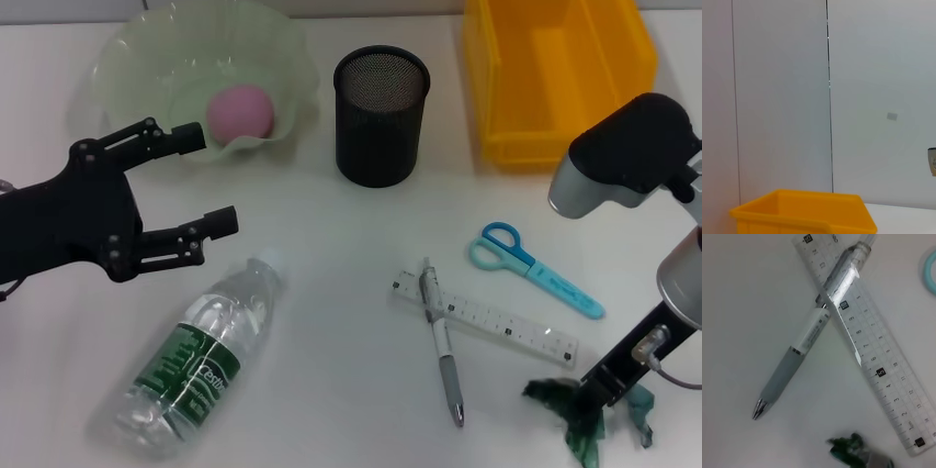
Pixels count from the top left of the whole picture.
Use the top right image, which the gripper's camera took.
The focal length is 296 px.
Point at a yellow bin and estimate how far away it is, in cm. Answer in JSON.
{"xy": [803, 211], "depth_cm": 59.3}
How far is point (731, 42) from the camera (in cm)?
55.4
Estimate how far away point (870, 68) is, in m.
0.889
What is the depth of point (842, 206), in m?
0.564
